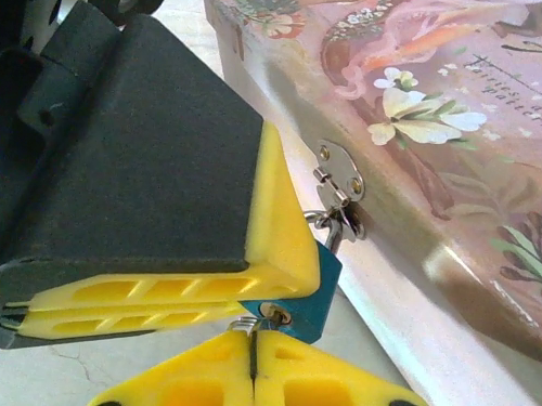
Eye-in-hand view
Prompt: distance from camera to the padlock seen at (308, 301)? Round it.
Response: 10cm

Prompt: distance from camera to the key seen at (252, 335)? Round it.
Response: 9cm

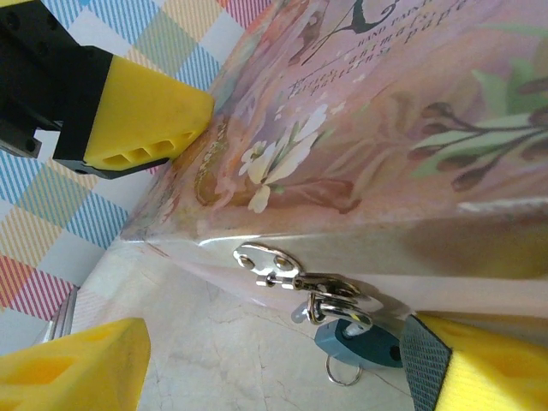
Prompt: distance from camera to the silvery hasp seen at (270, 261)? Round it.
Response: 8cm

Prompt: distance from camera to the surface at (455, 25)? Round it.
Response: 6cm

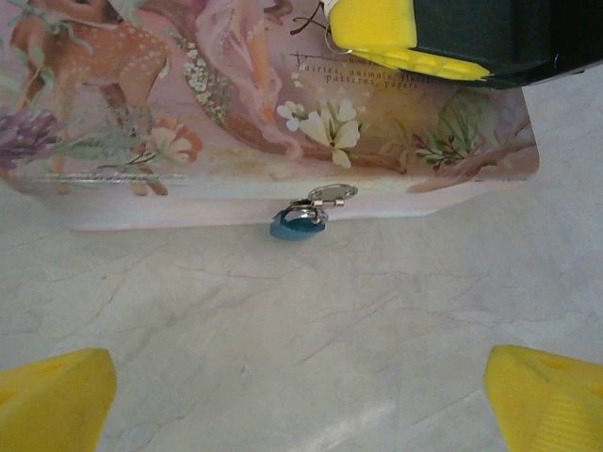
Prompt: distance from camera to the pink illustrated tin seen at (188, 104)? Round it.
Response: 14cm

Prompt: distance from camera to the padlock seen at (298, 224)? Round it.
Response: 19cm

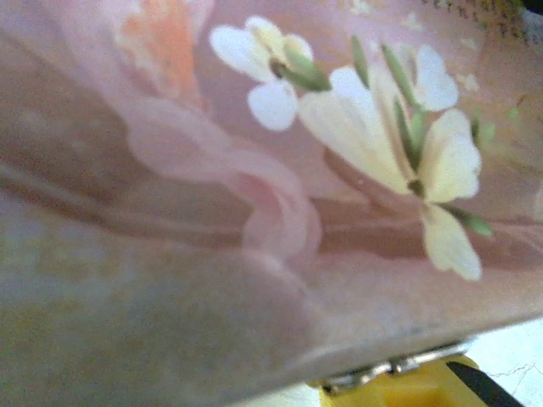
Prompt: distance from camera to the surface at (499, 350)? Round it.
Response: 16cm

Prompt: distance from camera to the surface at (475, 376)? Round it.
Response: 6cm

